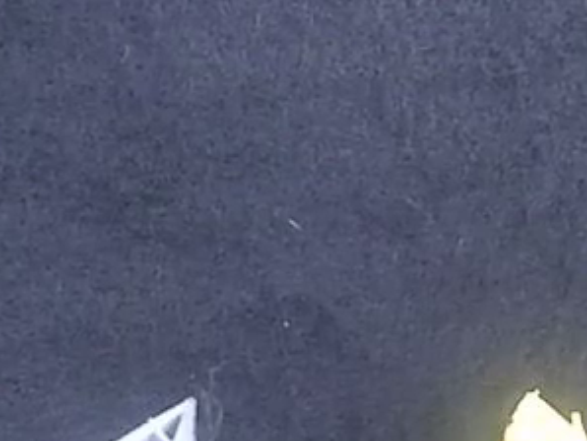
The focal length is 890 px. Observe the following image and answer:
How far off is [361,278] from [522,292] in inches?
1.40

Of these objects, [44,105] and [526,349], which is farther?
[526,349]

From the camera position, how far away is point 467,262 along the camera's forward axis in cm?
17.7

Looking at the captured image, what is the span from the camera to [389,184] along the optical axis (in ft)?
0.56

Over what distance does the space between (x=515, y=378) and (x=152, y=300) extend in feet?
0.25

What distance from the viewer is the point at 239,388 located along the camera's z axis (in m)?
0.16

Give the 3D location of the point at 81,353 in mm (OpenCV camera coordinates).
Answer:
(-37, 23, 153)

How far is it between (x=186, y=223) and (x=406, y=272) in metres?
0.04

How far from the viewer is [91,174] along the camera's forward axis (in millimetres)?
154

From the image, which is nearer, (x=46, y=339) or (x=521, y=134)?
(x=46, y=339)

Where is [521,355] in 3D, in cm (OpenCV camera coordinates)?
(4.6, 2.7, 18.1)

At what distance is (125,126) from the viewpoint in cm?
15.6

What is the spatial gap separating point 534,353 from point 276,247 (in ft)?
0.20

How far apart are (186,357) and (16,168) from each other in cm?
4.3

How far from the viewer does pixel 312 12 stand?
168 millimetres

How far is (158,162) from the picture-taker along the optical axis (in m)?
0.16

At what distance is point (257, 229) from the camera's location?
0.16 meters

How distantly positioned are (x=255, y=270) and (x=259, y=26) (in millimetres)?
44

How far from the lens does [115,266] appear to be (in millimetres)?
155

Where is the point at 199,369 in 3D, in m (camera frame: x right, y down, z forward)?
(-0.017, 0.027, 0.160)
